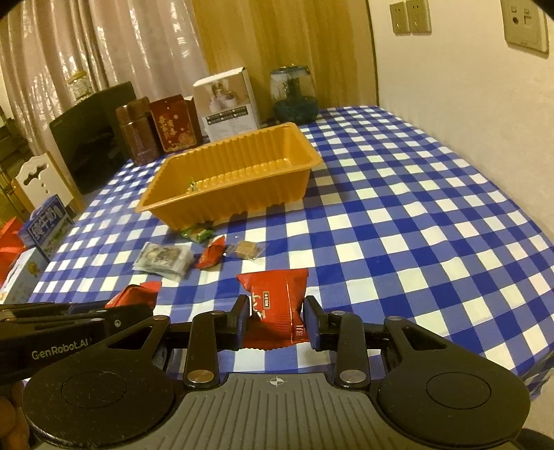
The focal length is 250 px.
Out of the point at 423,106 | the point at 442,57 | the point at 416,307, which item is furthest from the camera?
the point at 423,106

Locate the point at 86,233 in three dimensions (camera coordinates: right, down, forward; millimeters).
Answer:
(-403, -11, 442)

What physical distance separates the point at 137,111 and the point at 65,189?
1108 millimetres

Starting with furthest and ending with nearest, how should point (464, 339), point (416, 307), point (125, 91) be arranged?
point (125, 91) → point (416, 307) → point (464, 339)

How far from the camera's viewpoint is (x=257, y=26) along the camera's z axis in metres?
0.554

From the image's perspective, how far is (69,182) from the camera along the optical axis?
4.081 ft

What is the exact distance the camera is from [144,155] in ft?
2.177

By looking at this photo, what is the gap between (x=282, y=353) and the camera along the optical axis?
0.207 m

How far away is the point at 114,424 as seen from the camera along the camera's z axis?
0.034 meters

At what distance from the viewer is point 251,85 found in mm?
674

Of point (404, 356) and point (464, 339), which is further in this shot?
point (464, 339)

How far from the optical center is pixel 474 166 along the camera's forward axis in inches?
14.64

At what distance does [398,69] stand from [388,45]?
0.277 ft

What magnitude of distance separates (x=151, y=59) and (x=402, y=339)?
1.800 meters

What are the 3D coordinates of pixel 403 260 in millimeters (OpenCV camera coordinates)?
(138, 23, 257)

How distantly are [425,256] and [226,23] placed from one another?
0.759 metres

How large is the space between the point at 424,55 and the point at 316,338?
623 mm

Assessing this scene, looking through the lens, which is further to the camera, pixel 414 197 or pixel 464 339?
pixel 414 197

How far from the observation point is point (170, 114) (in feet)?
2.019

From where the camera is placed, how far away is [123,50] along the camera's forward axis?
1106 millimetres

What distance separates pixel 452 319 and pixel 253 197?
292 mm

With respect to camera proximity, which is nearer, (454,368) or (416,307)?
(454,368)

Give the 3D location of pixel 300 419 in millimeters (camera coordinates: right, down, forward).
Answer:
(5, 37, 44)
